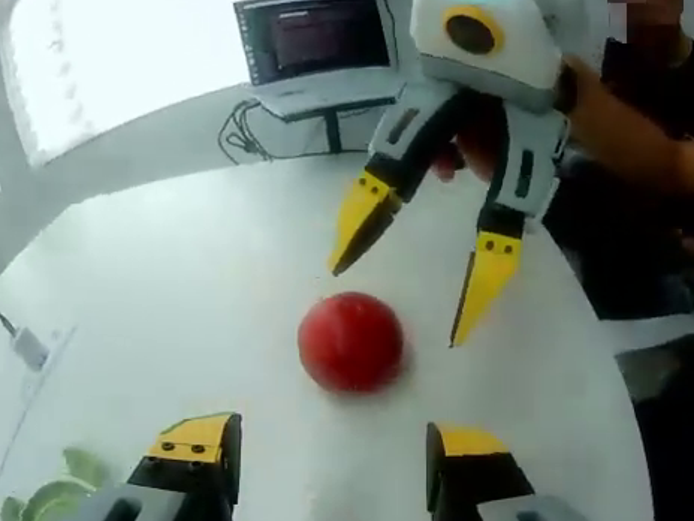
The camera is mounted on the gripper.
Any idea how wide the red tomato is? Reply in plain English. The real-world width of the red tomato is close to 0.068 m.
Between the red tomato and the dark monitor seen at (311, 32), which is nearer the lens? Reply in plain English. Comparing the dark monitor seen at (311, 32) with the red tomato, the nearer to the camera is the red tomato.
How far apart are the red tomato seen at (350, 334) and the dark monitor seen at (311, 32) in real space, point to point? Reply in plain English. The actual distance between the red tomato seen at (350, 334) and the dark monitor seen at (311, 32) is close to 0.724 m.
